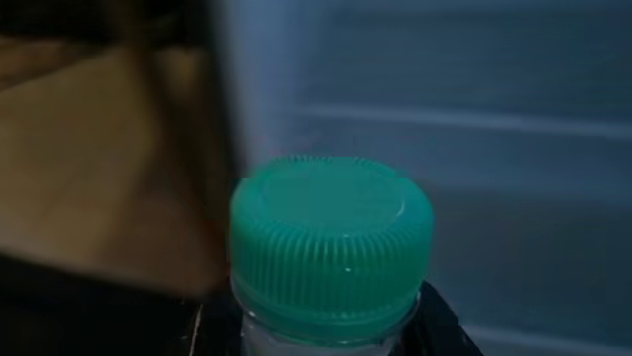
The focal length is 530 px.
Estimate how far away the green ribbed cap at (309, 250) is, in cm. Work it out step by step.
Physical span ≈ 2.8 cm
Edge pixels: (231, 250), (429, 250)
Span in pixels = 429 - 231 = 198 px
Distance = focal length * physical span / span in pixels = 530 * 2.8 / 198 = 7.5 cm
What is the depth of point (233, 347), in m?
0.08
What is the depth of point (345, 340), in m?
0.07
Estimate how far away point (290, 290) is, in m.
0.07
